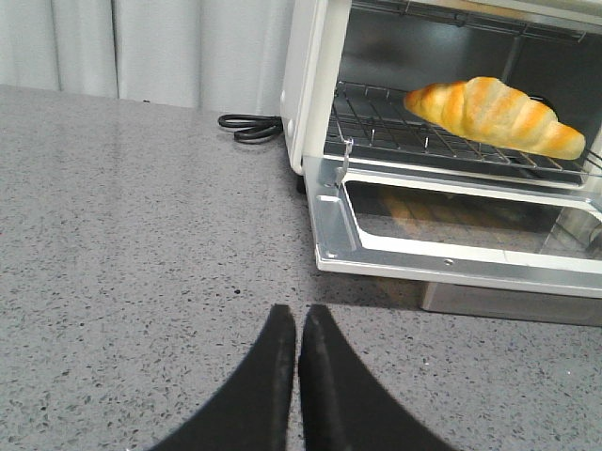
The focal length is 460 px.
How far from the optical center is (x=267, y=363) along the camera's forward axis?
8.2 cm

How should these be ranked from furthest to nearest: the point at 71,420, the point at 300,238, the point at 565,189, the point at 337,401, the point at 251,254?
the point at 565,189 → the point at 300,238 → the point at 251,254 → the point at 71,420 → the point at 337,401

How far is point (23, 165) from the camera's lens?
0.403 m

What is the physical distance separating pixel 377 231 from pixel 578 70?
29.8 centimetres

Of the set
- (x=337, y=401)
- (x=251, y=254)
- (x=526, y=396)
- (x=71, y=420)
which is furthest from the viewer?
(x=251, y=254)

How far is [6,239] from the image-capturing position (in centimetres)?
30.2

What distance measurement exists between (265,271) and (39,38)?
1.587ft

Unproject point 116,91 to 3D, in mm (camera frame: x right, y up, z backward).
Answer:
(-250, 153, -627)

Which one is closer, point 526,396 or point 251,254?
point 526,396

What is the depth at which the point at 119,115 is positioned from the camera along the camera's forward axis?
566 mm

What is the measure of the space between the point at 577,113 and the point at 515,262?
0.266 meters

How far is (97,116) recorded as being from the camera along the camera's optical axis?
0.550 m

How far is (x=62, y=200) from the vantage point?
14.10 inches

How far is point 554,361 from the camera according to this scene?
276 mm

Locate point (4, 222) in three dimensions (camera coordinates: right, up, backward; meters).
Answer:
(-0.204, -0.012, -0.319)

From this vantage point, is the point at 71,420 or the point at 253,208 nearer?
the point at 71,420

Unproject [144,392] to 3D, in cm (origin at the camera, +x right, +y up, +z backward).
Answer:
(-7.2, -8.6, -21.2)

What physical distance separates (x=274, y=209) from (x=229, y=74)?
0.308m

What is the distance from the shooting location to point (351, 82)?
59.5 cm

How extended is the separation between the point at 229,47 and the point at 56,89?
235 mm

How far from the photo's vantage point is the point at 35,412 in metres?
0.195

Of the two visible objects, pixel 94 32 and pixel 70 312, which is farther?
pixel 94 32

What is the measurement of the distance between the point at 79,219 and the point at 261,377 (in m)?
0.305
